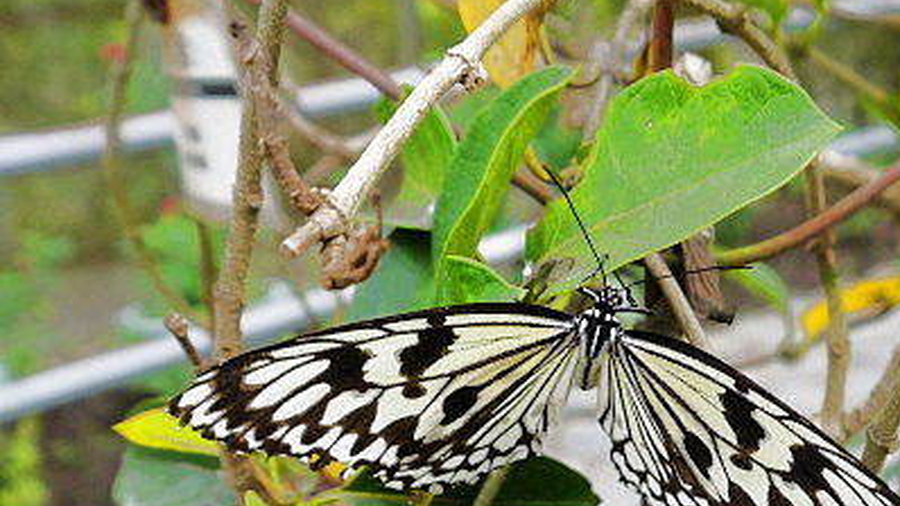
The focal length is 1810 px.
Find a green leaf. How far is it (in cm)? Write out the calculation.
Position in the image: (679, 166)
Opposite edges: (530, 254), (806, 93)
Apparent size = sqrt((806 - 530)**2 + (254 - 93)**2) = 320 px
Physical size ~ 4.7 cm
Distance = focal length * physical size / apparent size = 1810 * 4.7 / 320 = 26.6 cm
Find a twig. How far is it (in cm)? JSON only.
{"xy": [471, 64], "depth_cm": 24.2}
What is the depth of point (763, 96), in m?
0.260
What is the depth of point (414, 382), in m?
0.278
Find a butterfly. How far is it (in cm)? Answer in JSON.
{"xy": [523, 389], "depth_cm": 28.9}
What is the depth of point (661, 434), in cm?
30.6
